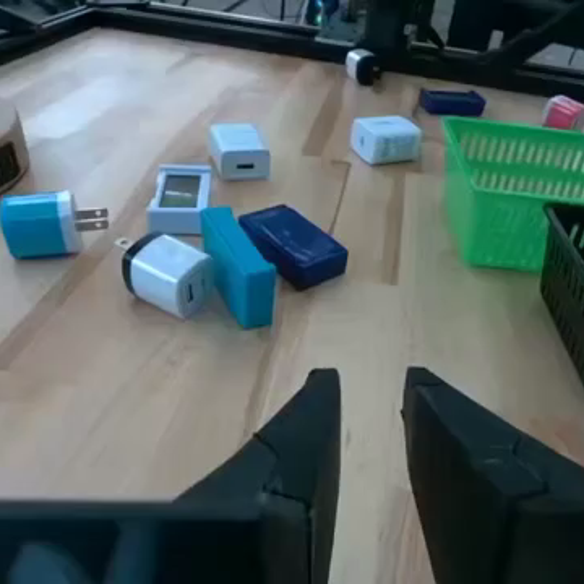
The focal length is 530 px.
A person stands opposite the camera, facing it. Is 'reach left from the white cube at column 383, row 137' the right advice for getting the dark blue block at column 294, row 244?
[A] yes
[B] no

B

Would cropping away the left half of this picture keep the white cube at column 383, row 137 in view?
[A] no
[B] yes

B

If the items were listed from top to bottom as they appear in the image, would the dark blue block at column 294, row 244 come before the white cube at column 383, row 137?
[A] no
[B] yes

A

